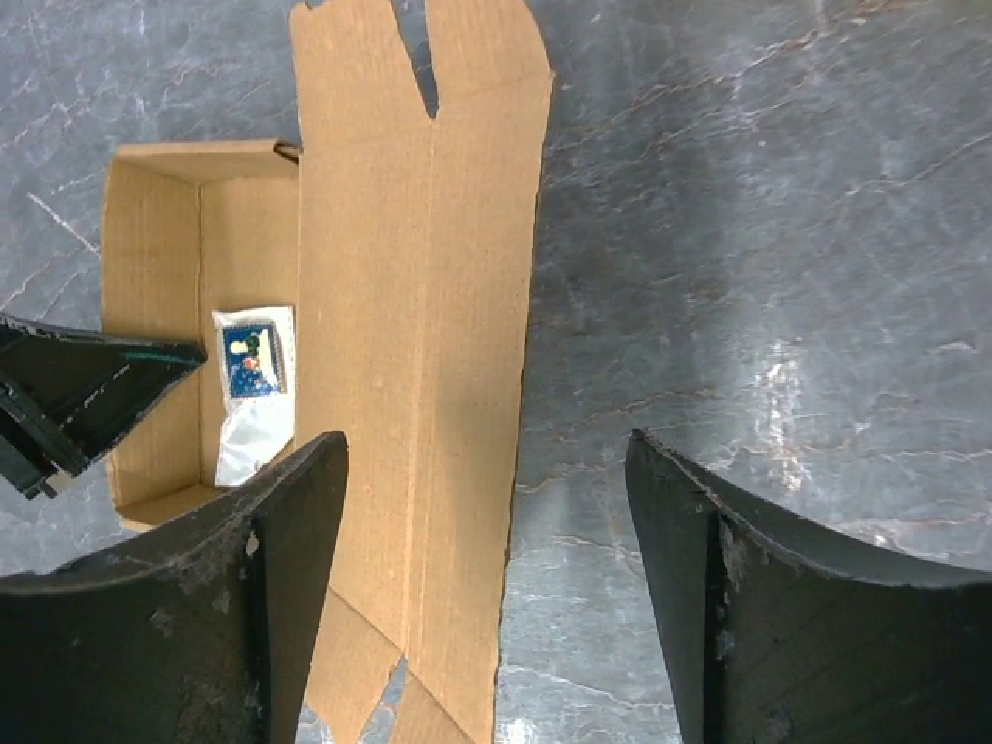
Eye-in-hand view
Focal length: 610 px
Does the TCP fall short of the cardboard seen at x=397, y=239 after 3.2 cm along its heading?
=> yes
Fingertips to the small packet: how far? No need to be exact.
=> 21 cm
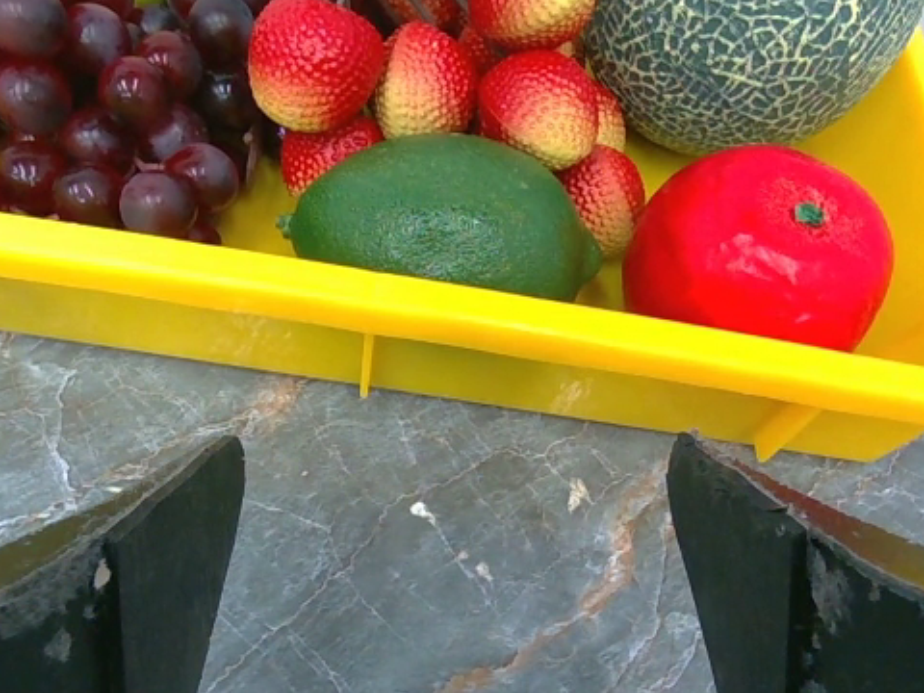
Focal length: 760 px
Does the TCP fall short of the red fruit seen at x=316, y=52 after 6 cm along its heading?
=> yes
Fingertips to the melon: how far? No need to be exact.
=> 17 cm
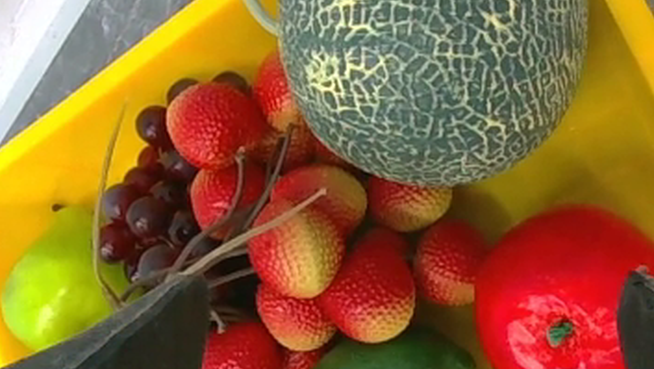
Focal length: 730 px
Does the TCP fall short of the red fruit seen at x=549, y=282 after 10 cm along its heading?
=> no
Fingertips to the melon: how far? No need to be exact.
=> 10 cm
